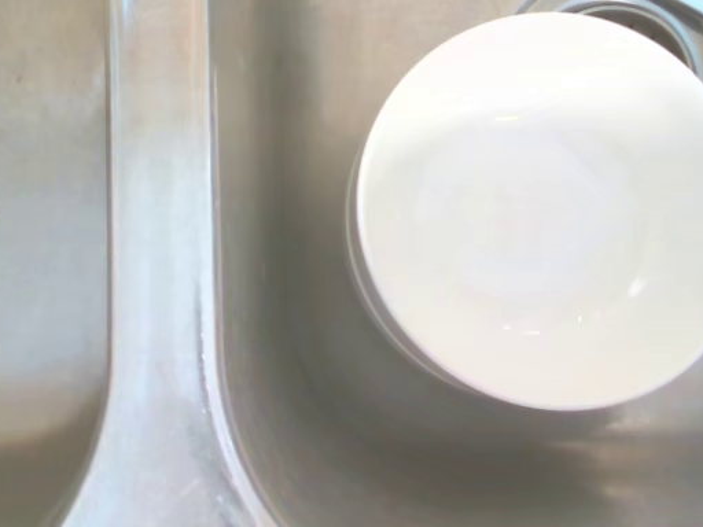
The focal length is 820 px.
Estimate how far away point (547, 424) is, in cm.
39.5
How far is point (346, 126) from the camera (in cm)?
41.1
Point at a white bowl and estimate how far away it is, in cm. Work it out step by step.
Position in the image: (545, 213)
Opposite edges: (543, 13), (543, 409)
Span in the image = 409 − 13 = 396 px
True span ≈ 13.8 cm
Distance = focal length × true span / span in the image = 820 × 13.8 / 396 = 28.6 cm
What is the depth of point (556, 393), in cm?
28.6
